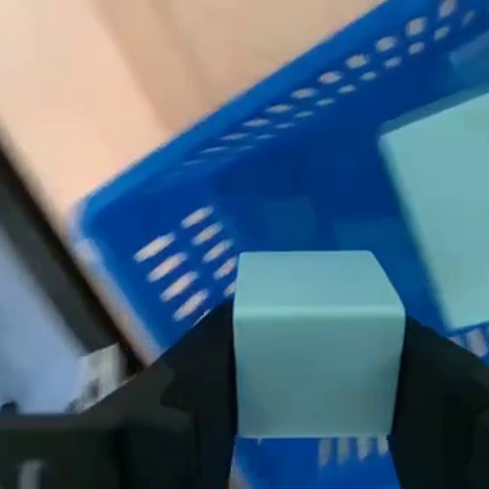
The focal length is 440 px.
Is the pale mint green toy block at (318,311)'s width under 44 mm? (Y/N)
Y
What distance separates the blue perforated plastic tray at (266,181) from the camera (mm)?
171 mm
how far away is the pale mint green toy block at (318,311) from the camera in this shot
Give it in mm.
78 mm
